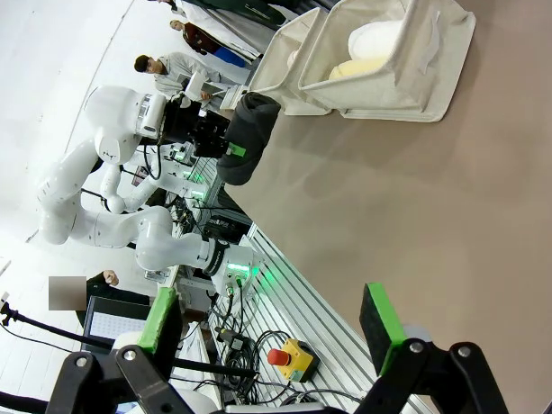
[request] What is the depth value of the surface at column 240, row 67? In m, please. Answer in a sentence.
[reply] The surface at column 240, row 67 is at a depth of 5.168 m.
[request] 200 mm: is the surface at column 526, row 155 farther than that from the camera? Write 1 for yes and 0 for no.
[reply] 1
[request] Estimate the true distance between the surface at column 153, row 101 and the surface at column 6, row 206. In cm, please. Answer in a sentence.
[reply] The Euclidean distance from the surface at column 153, row 101 to the surface at column 6, row 206 measures 533.7 cm.
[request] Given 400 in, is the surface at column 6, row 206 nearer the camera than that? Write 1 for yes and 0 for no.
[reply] 1
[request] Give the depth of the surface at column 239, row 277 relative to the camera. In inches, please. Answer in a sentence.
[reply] In this image, the depth of the surface at column 239, row 277 is roughly 42.1 in.
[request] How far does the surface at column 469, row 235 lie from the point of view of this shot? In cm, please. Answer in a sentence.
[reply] From where the picture was taken, the surface at column 469, row 235 is about 33.0 cm away.
